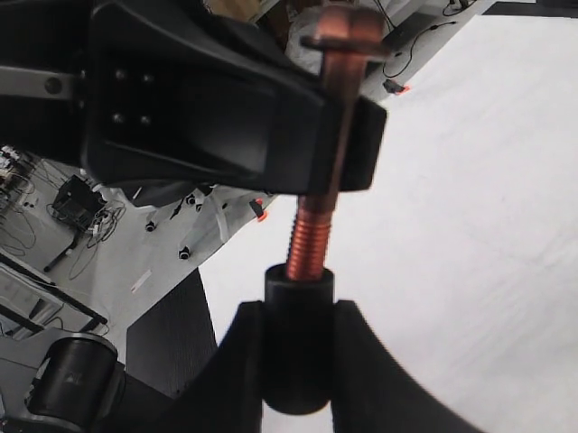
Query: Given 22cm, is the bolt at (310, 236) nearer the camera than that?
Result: Yes
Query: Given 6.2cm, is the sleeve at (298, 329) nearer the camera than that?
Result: No
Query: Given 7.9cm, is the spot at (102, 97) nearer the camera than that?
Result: No
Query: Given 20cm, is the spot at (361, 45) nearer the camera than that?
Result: Yes
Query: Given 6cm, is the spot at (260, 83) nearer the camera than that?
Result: No
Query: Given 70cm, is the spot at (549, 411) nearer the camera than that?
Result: Yes
